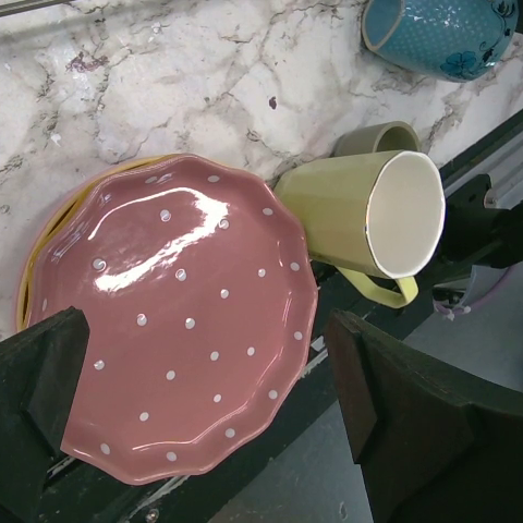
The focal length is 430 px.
(1) Would telling the robot to swing its gripper rightward in the camera frame send it away from it or toward it, with respect to the mug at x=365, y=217? Format: JSON
Solution: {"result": "toward it"}
(2) If grasping right here misses the mug, should the retry be further to the left or right in the camera view? Format: JSON
Solution: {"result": "right"}
